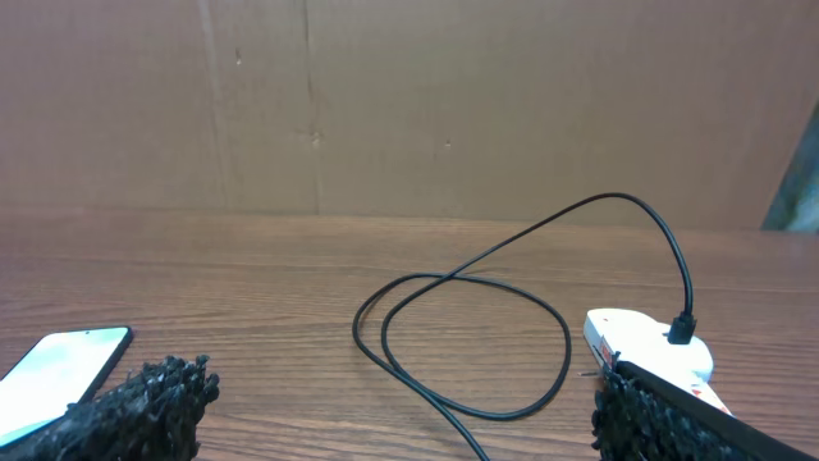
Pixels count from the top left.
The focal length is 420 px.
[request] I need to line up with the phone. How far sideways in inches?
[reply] left by 11 inches
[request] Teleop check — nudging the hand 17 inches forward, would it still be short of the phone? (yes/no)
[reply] no
